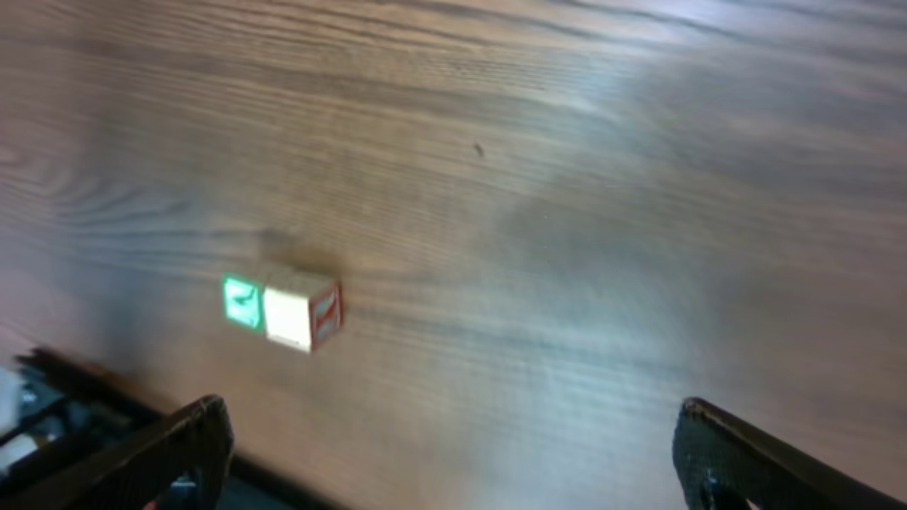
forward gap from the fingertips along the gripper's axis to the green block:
150 mm
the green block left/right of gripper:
left
